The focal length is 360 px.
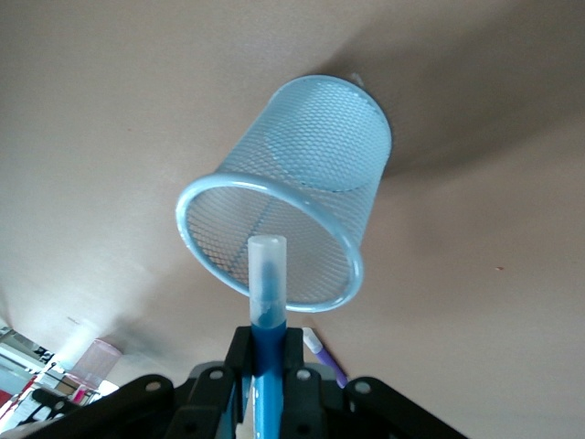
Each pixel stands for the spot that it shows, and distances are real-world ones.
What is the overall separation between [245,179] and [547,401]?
1.289ft

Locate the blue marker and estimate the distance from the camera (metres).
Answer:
[267,292], 0.141 metres

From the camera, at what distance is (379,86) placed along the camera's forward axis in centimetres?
18.4

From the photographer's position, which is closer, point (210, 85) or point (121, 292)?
point (210, 85)

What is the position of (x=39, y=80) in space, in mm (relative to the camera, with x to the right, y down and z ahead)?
(-200, -111, 275)

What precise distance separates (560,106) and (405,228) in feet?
0.38

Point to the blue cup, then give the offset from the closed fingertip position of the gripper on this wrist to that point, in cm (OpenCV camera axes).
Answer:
(302,197), offset (1.3, -6.8, -3.8)

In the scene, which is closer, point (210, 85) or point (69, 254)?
point (210, 85)

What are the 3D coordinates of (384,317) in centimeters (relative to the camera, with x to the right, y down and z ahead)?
(8.7, 9.4, 34.2)

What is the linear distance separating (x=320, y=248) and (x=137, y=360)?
0.92 metres

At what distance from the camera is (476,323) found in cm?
29.7

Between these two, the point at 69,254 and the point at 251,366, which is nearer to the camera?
the point at 251,366

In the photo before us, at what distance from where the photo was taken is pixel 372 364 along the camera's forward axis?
426 mm

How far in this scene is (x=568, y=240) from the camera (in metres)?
0.21

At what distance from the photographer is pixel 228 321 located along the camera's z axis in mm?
493

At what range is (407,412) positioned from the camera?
0.10 m

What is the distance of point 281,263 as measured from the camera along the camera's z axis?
0.466 ft

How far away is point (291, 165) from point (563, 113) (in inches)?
5.18

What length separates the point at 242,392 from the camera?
0.425ft
